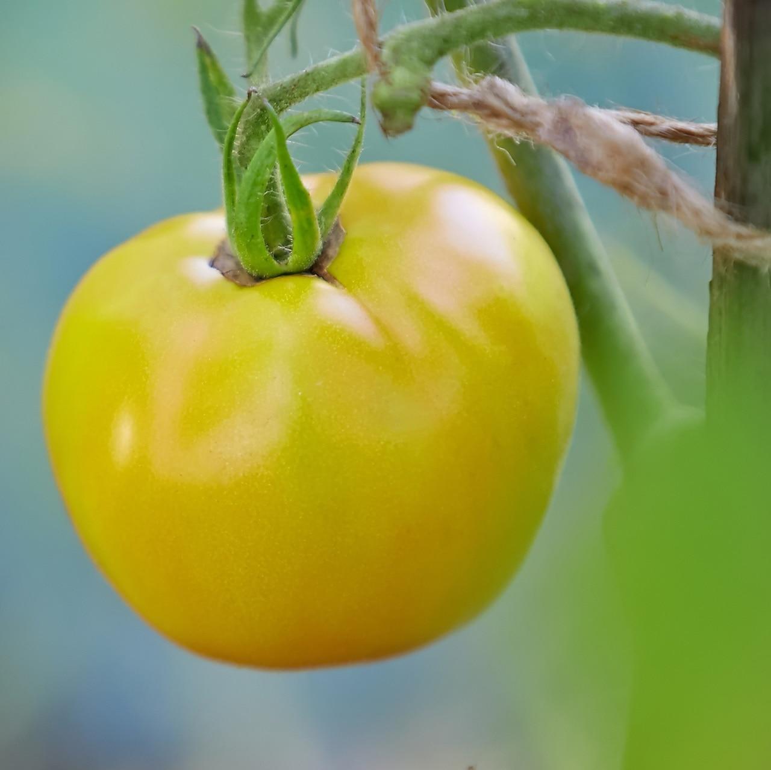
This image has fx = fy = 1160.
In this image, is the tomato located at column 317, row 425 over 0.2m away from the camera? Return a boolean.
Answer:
false
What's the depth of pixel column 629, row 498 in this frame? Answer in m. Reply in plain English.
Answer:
It's about 0.11m away.
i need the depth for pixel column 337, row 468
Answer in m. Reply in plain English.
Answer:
It's about 0.14m away.
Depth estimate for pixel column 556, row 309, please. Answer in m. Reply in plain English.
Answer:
Maybe 0.16m.
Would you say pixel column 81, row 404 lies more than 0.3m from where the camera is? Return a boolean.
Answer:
false
